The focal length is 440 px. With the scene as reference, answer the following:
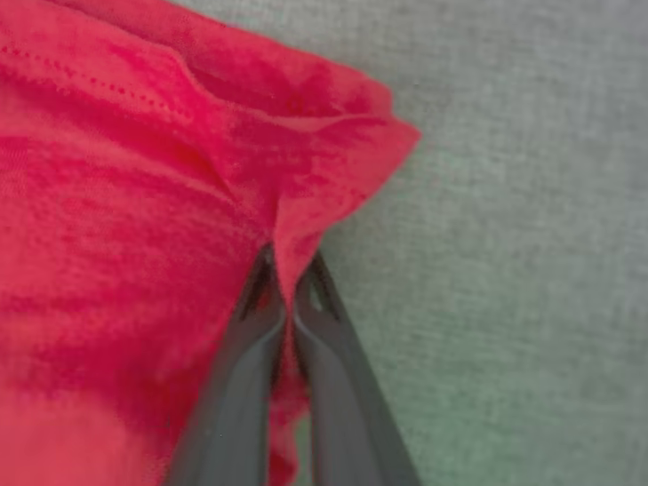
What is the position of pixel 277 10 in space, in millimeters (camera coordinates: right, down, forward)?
(-11, -55, 100)

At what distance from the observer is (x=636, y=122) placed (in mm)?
104

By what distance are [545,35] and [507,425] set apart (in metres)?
0.092

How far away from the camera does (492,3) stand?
0.332ft

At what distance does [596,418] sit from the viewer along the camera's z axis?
106mm

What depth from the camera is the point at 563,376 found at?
10.5cm

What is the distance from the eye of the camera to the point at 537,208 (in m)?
0.106

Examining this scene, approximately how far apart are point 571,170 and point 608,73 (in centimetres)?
2.4

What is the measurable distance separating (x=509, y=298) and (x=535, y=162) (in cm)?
3.3

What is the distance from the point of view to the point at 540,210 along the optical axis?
10.6 cm

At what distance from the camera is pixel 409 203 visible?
10.5 cm

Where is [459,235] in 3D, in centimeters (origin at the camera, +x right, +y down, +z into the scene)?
(3.2, -0.2, 10.6)

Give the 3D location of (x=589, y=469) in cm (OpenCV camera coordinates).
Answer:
(6.2, 5.3, 10.7)

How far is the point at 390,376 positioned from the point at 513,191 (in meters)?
0.052

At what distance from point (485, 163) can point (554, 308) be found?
38mm

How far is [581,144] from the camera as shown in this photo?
0.105 meters

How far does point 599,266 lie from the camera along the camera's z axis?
10.8 centimetres
